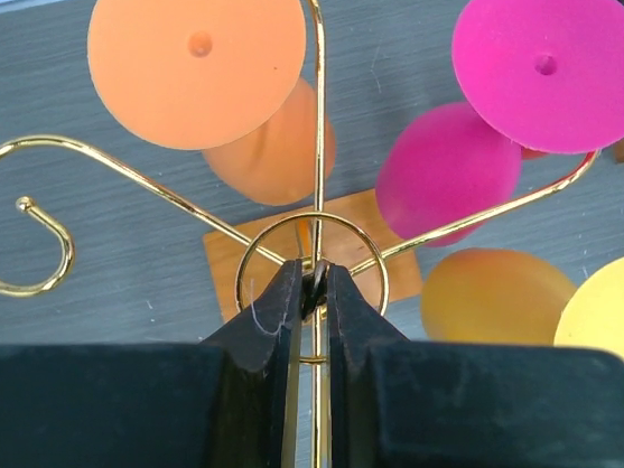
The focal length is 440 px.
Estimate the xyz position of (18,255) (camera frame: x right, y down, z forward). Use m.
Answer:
(-0.328, 0.024, 0.490)

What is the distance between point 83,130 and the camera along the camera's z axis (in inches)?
19.54

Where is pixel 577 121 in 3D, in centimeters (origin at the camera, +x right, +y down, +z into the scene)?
(9.5, -4.0, 15.3)

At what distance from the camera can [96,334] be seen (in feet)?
1.59

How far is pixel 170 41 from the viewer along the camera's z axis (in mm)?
146

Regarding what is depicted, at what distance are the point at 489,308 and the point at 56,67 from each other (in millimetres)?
529

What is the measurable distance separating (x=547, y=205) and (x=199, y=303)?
39.9 cm

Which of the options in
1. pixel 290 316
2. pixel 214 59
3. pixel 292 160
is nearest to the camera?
pixel 290 316

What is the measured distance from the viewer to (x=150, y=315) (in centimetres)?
48.3

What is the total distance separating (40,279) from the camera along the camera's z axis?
19.22 inches

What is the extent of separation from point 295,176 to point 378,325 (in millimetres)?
176

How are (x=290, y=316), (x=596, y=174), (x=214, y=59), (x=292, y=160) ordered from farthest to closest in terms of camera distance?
(x=596, y=174), (x=292, y=160), (x=214, y=59), (x=290, y=316)

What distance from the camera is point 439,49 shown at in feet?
1.62

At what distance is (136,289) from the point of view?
0.48 metres

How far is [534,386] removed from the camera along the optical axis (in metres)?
0.03

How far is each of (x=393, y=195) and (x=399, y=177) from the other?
1.9 cm

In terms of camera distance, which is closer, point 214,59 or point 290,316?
point 290,316

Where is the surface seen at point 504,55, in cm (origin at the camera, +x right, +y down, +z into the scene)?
(7.1, -6.6, 15.8)

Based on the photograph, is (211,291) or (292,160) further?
(211,291)

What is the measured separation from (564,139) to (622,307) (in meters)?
0.06

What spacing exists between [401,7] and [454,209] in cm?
35.6

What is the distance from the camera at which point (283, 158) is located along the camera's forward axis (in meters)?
0.24
